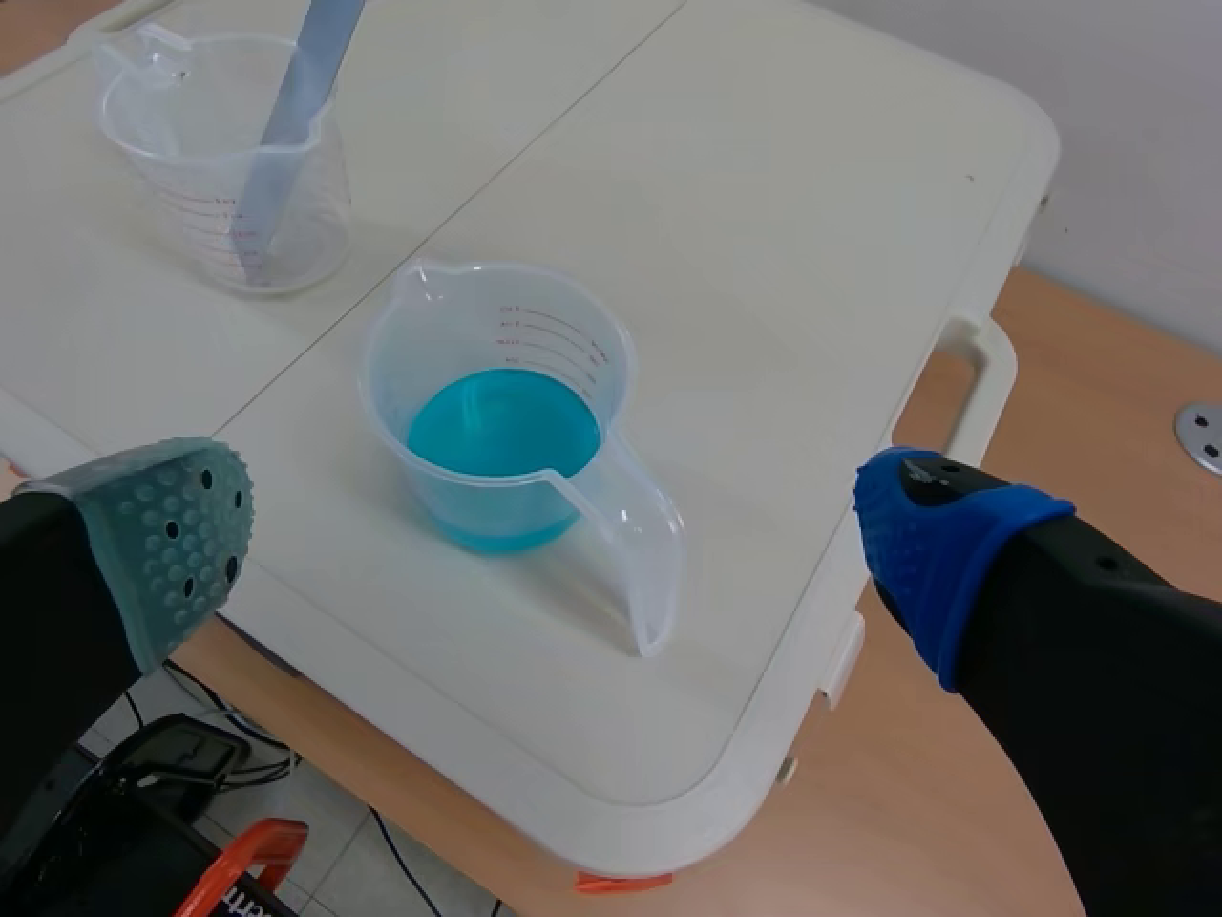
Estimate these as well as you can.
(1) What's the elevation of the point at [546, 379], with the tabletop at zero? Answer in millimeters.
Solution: 34
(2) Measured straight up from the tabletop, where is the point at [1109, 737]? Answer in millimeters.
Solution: 231
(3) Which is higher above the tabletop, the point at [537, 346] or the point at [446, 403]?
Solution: point at [537, 346]
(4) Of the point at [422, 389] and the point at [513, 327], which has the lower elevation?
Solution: point at [422, 389]
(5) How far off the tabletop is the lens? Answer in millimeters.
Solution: 300
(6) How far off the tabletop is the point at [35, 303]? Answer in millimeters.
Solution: 0
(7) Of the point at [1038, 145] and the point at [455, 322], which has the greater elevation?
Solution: point at [455, 322]
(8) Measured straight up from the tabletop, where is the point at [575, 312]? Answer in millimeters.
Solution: 76
